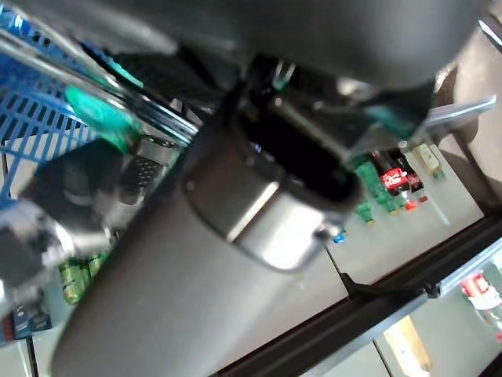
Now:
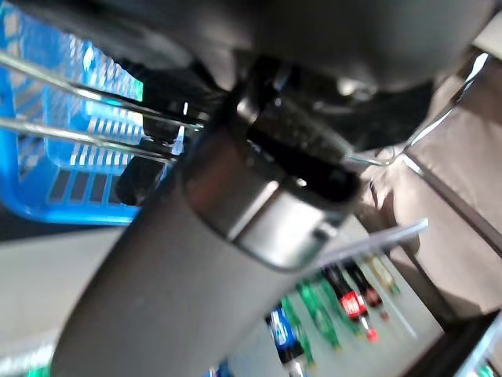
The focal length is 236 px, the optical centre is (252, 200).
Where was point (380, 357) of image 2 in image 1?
[413, 235]
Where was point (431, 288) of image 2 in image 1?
[479, 177]
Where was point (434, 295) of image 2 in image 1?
[481, 183]
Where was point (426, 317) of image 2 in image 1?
[467, 202]
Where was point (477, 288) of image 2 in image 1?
out of view
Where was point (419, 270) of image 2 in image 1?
[469, 160]
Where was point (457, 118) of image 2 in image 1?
out of view
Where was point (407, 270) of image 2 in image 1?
[456, 160]
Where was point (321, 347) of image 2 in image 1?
[355, 224]
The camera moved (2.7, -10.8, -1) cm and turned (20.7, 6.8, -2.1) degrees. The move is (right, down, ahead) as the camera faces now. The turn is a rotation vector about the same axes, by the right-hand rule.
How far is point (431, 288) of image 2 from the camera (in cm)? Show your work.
Same point in image 1: (479, 177)
Lens distortion: small
With the camera's turn undone = (479, 177) rotated by (-20.7, -6.8, 2.1) degrees = (436, 269)
Disparity in y = 269 - 288 = -19 px
Pixels from centre = 269 - 200 = 69 px
Depth = (focal length * move down - pixels from centre * move ahead) / disparity = (236 * (-10.8) - 69 * (-1)) / (-19) = (-2548.8 - (-69)) / (-19) = -2479.8 / (-19) = 130.5 cm
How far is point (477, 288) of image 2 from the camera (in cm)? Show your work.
Same point in image 1: out of view, so can't triangulate
Estimated depth ~ 117.5 cm
